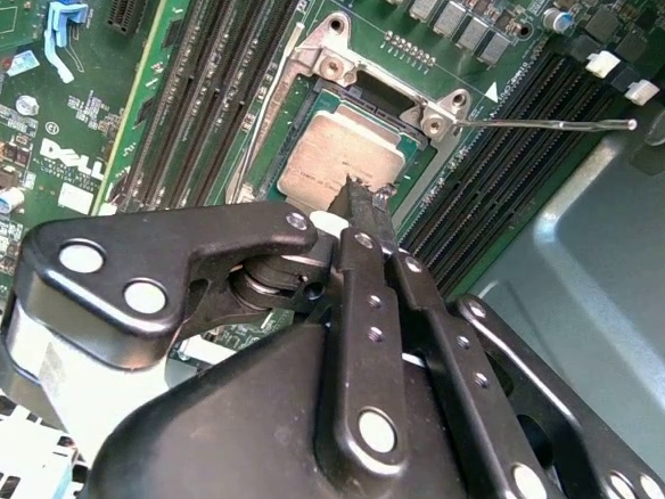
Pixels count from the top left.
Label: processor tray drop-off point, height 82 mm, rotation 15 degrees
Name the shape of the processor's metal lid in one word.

Square

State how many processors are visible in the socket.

One processor

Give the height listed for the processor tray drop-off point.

82 mm

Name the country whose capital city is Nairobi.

Nairobi is the capital of Kenya.

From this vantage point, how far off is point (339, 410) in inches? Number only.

2.4

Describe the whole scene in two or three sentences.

A black robotic gripper reaches over a green circuit board inside a computer. Its fingertips are at a square metal-topped processor in an open socket, with rows of long dark memory slots on both sides. A smooth grey metal panel is on the right.

